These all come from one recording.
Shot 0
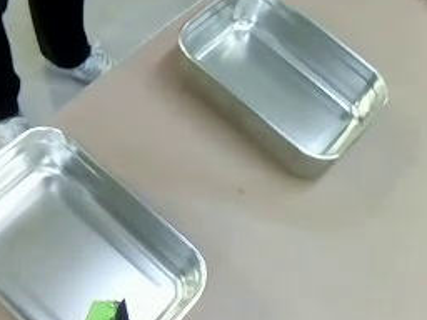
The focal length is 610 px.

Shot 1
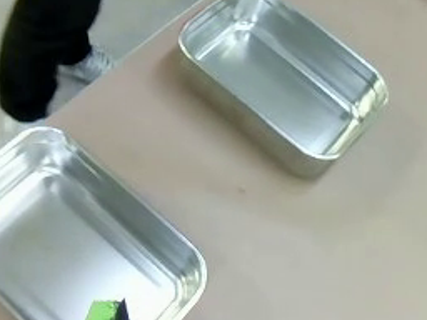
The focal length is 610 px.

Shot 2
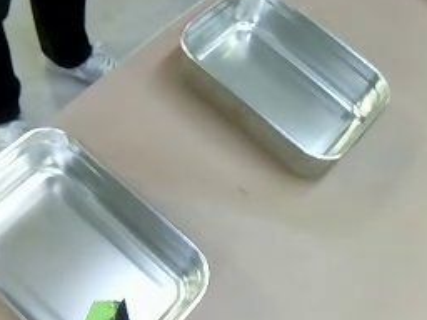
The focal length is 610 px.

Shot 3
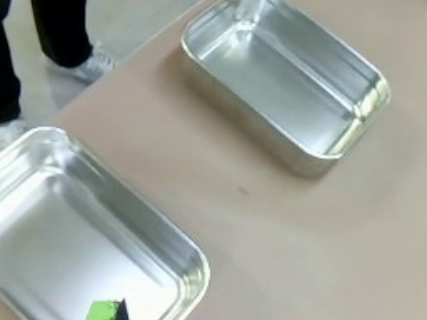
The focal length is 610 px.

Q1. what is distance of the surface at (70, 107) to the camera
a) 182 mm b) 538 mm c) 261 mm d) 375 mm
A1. b)

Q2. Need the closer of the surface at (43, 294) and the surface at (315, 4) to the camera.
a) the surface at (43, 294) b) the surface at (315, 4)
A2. a)

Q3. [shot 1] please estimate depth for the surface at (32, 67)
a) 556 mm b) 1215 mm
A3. b)

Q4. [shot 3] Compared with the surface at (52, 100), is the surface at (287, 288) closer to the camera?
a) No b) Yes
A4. b)

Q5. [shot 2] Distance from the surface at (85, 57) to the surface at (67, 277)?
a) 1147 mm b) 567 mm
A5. a)

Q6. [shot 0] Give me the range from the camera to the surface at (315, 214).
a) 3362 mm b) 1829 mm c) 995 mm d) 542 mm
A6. d)

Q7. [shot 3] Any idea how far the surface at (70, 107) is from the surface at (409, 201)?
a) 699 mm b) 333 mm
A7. b)

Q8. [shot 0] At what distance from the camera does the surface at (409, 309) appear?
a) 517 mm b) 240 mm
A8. a)

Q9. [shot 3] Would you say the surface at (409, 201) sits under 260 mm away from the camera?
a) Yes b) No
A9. b)

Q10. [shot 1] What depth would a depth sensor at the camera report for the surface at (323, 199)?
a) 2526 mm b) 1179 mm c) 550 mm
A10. c)

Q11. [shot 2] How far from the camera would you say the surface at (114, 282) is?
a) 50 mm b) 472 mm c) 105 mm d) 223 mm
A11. b)

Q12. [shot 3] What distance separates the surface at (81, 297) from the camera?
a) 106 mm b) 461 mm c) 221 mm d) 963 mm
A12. b)

